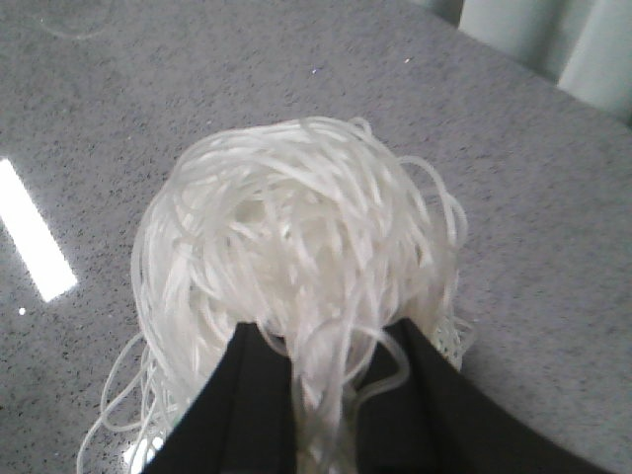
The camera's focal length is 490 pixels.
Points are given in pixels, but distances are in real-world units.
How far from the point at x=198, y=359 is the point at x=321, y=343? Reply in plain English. The real-world distance between the point at x=321, y=343 and the point at x=198, y=359 is approximately 4.9 centimeters.
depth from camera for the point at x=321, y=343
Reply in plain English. The point at x=321, y=343 is at a depth of 10.0 centimeters.
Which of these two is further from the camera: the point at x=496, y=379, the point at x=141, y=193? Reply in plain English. Between the point at x=141, y=193 and the point at x=496, y=379, the one that lies farther from the camera is the point at x=141, y=193.
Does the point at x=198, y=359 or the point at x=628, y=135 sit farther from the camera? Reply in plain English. As for the point at x=198, y=359 and the point at x=628, y=135, the farther away is the point at x=628, y=135.
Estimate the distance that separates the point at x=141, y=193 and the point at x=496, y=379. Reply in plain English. As the crow flies, the point at x=141, y=193 to the point at x=496, y=379 is 33.0 centimeters.
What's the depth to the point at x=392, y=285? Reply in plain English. The range from the camera to the point at x=392, y=285 is 11.1 centimeters.
